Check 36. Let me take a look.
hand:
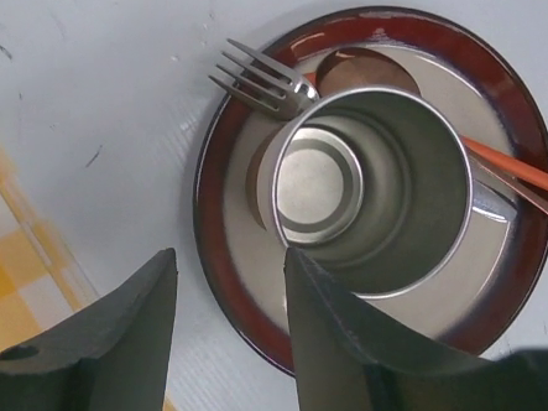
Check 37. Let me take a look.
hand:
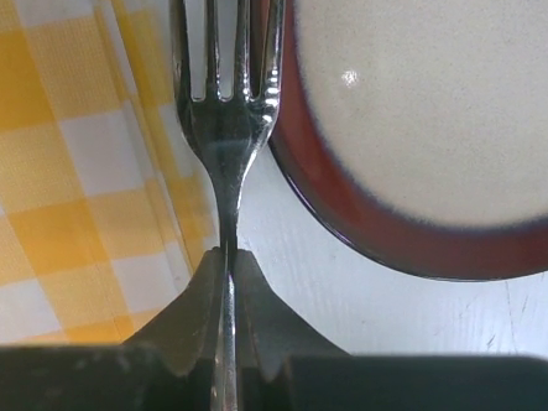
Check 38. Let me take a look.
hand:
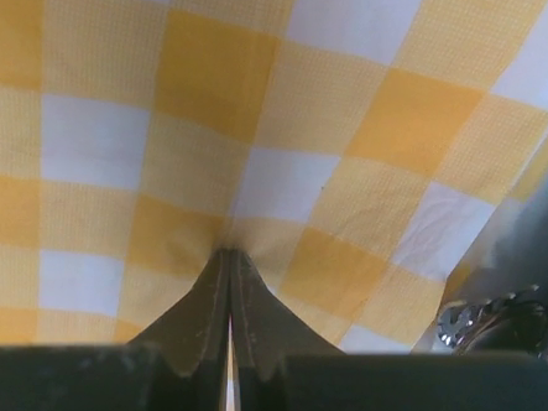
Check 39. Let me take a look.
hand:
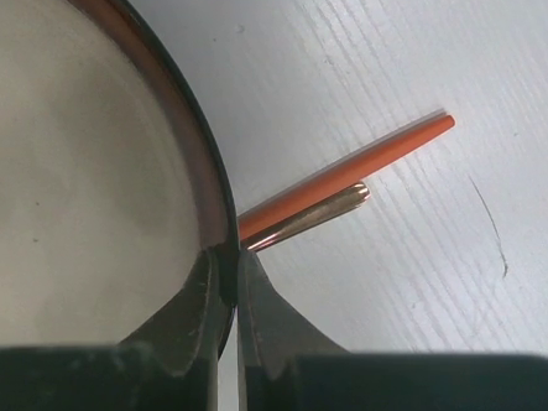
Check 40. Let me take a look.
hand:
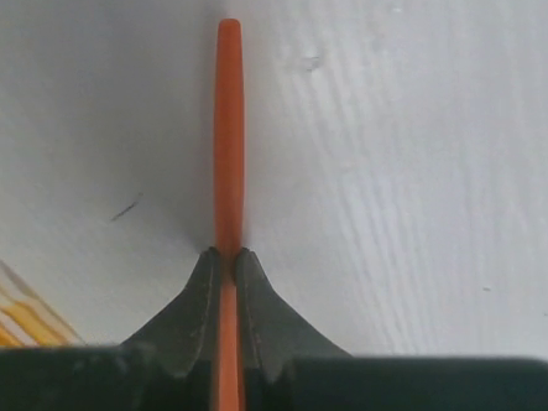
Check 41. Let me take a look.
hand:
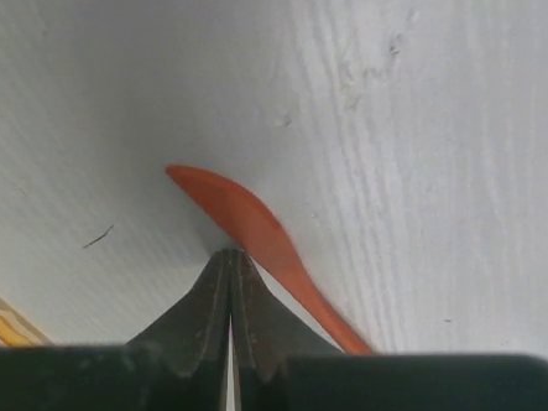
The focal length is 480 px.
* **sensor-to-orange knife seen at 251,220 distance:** 14 cm.
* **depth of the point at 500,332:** 20 cm.
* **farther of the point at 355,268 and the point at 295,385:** The point at 355,268.
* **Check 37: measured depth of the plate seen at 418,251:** 19 cm.
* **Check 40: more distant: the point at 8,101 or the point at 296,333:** The point at 8,101.
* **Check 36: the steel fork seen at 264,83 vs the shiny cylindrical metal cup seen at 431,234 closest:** The shiny cylindrical metal cup.
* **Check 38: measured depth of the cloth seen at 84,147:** 12 cm.
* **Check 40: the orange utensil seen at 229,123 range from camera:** 12 cm.
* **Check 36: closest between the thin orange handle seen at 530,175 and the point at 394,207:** The point at 394,207.
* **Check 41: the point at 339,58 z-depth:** 11 cm.
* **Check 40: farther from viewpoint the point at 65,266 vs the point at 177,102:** The point at 65,266.
